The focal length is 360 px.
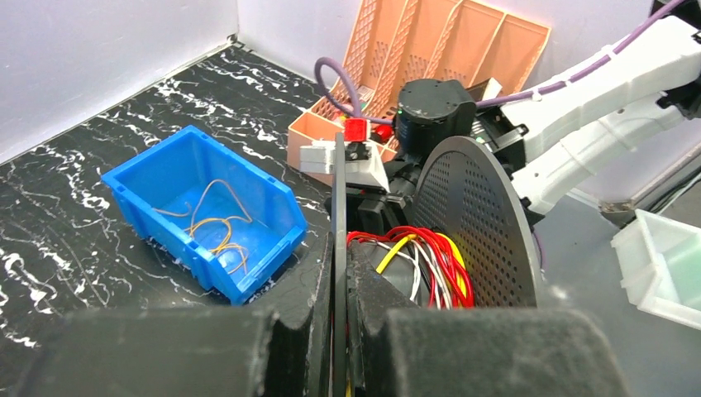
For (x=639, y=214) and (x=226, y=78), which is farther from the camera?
(x=226, y=78)

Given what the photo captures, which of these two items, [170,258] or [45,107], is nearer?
[170,258]

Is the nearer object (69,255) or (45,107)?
(69,255)

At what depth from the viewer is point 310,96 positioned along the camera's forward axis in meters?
0.84

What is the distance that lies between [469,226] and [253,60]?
87.6 centimetres

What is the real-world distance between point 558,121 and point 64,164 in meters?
0.74

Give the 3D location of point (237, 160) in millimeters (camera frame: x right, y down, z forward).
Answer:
(-156, -60, 525)

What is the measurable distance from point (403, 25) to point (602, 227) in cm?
56.9

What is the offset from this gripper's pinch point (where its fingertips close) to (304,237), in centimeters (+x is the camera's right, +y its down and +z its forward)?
(-5.9, 3.8, 40.5)

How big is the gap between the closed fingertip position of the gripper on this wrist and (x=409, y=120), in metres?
0.21

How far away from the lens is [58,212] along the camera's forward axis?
54.9 centimetres

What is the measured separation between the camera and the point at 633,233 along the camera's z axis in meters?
0.64

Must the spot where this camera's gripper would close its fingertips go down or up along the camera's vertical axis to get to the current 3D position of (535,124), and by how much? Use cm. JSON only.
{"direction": "up", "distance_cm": 9.9}

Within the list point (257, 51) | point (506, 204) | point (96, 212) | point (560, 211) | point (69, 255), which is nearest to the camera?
point (506, 204)

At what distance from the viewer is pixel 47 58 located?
0.60 m

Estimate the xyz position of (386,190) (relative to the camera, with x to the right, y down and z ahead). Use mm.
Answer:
(39, -10, 332)

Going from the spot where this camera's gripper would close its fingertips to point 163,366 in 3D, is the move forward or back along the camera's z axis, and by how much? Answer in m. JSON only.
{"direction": "back", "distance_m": 0.117}

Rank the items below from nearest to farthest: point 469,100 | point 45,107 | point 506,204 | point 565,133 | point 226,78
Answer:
point 506,204, point 469,100, point 565,133, point 45,107, point 226,78

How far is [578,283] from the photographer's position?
0.62 meters

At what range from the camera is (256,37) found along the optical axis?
960 millimetres

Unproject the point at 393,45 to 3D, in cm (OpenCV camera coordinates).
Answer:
(9.8, -30.7, 69.6)

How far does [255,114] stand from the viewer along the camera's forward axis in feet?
2.52

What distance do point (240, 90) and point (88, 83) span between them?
290mm

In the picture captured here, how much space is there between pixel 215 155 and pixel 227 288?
215 mm

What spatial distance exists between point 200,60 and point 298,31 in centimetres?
24.9

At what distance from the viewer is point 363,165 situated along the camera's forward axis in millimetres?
317

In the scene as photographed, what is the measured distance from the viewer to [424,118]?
0.32m
